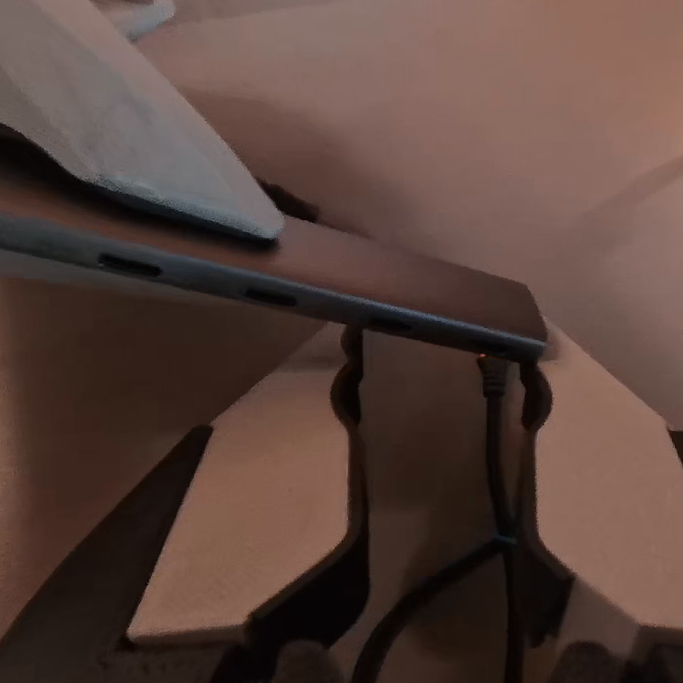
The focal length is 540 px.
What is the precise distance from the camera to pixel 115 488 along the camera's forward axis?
0.175 meters

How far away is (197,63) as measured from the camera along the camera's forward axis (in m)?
0.246

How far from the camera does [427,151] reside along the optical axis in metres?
0.220

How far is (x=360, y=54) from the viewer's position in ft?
0.802

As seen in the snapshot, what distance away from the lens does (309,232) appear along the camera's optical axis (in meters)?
0.104

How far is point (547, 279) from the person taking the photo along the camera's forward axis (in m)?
0.192

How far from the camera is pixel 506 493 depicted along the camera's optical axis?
0.524 feet

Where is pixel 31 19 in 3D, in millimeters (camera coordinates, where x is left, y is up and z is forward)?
(39, 43, 85)

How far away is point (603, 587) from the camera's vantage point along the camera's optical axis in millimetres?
60

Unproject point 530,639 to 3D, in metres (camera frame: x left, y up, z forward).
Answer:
(-0.056, -0.087, 0.143)

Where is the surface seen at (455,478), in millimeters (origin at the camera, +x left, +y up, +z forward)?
(-39, -44, 165)

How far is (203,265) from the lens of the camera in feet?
0.299
